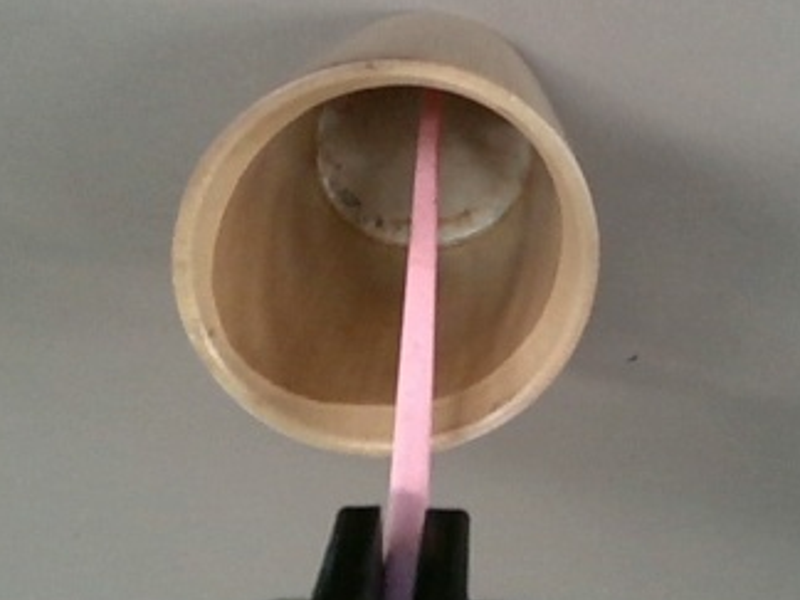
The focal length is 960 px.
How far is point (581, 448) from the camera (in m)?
0.334
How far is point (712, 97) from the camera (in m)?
0.298
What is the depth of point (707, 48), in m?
0.294
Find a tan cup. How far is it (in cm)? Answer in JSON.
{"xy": [292, 235], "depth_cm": 25.3}
